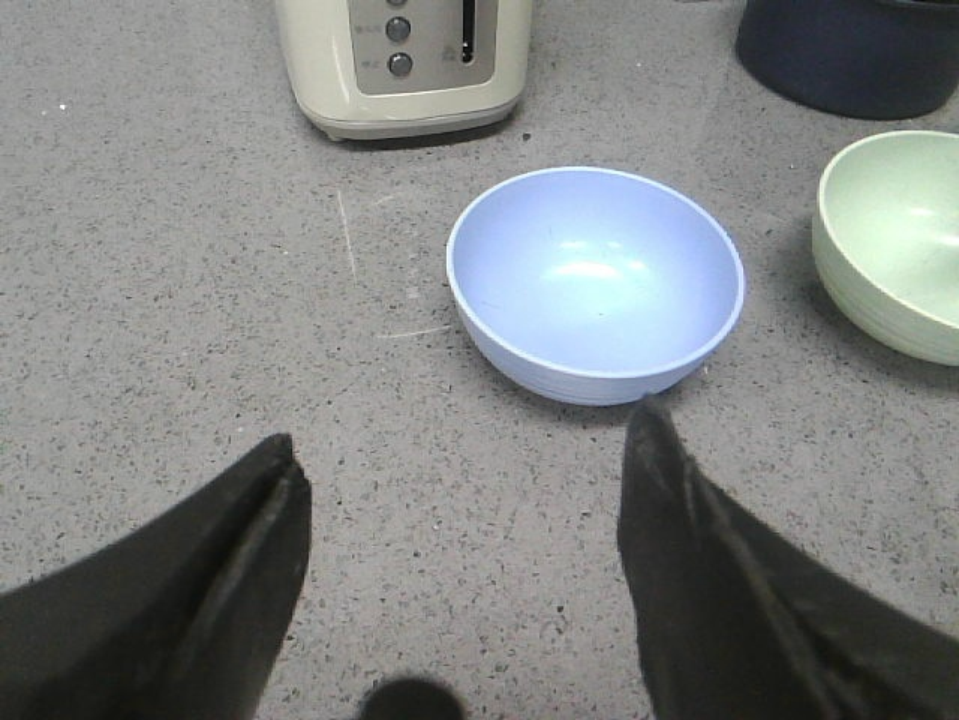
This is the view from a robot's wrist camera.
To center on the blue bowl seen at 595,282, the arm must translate right.
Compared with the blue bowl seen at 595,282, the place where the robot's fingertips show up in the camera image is lower.
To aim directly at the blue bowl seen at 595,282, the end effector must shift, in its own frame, down.
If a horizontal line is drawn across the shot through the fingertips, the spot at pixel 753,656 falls below it.
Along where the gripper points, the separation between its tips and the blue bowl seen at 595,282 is 10.8 inches.
